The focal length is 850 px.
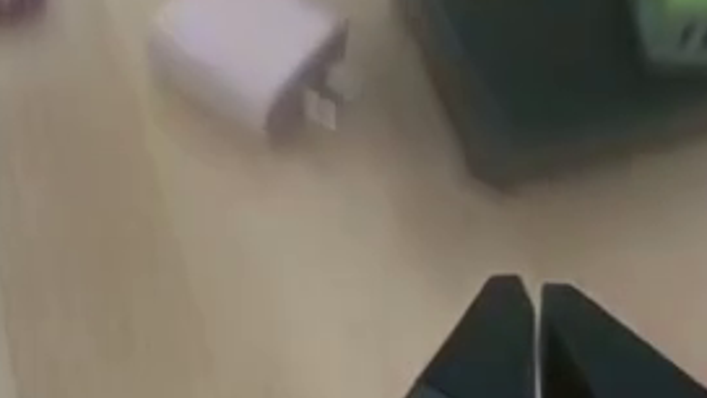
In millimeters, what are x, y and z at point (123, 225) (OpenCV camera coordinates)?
(-63, 7, 247)

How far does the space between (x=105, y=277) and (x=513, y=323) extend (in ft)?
0.558

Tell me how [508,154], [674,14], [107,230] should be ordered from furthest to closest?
[674,14] > [107,230] > [508,154]

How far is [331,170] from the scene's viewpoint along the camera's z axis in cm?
26.2

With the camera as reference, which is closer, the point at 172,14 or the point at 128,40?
the point at 172,14

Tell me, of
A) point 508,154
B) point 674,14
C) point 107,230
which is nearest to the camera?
point 508,154

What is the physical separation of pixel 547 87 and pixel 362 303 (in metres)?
0.101

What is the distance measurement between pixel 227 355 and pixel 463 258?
74 mm

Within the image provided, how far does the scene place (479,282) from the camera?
0.821ft

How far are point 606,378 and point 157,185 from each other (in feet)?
0.638

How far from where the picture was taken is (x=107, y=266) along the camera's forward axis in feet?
0.790

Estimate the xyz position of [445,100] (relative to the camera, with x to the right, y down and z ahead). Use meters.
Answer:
(0.031, -0.033, 0.278)

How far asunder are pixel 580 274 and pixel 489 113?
0.067 m

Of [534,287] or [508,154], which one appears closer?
[508,154]

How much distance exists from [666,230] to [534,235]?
4.6 centimetres

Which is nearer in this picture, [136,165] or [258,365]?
[258,365]

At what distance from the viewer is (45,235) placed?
0.797 feet

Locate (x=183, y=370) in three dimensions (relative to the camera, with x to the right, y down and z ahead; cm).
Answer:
(-4.4, 4.5, 23.0)

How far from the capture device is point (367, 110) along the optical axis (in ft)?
0.898

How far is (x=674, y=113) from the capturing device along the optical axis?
229 millimetres

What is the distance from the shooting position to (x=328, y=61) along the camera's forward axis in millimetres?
261

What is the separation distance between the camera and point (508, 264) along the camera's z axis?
0.254 m

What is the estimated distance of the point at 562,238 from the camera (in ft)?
0.855
